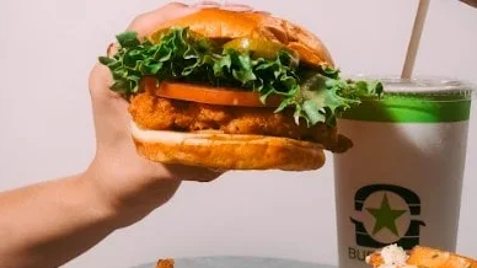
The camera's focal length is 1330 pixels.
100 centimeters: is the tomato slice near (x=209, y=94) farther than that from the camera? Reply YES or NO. NO
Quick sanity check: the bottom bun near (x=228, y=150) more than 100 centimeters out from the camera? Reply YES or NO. NO
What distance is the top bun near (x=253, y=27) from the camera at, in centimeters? Approx. 74.3 centimeters
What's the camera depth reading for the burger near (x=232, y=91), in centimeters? Approx. 72.9 centimeters
